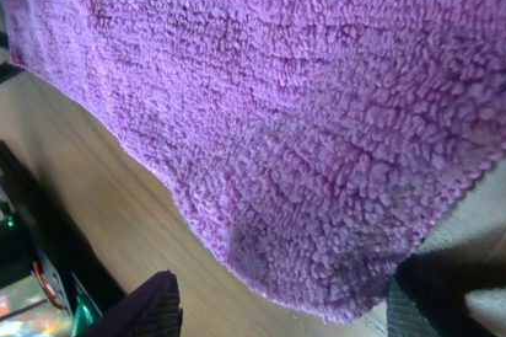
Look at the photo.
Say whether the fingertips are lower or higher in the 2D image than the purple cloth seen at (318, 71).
Lower.
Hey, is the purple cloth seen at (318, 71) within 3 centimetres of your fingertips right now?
Nope.
